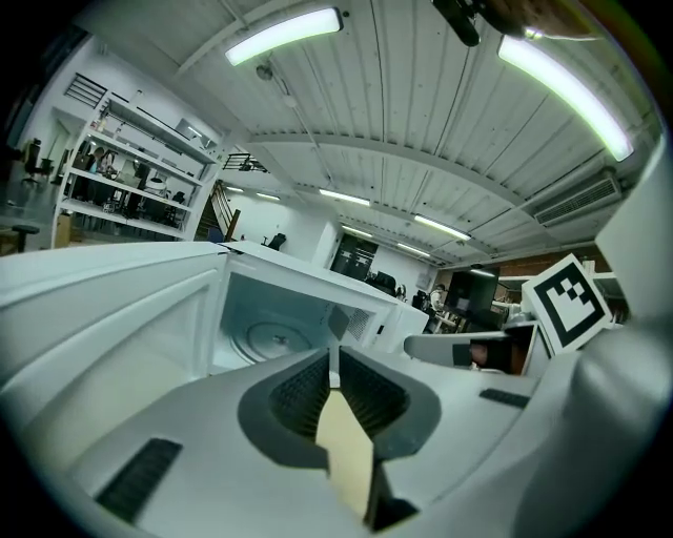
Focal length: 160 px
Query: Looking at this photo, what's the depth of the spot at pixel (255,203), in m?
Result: Estimated at 4.846m.
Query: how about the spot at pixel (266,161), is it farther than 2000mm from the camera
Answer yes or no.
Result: yes
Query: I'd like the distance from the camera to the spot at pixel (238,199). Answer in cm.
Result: Maybe 486.3cm.
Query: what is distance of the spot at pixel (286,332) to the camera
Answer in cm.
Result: It's roughly 43.2cm from the lens.
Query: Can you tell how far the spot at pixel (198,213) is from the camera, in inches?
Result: Estimated at 87.5in.
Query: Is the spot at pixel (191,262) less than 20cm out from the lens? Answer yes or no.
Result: yes
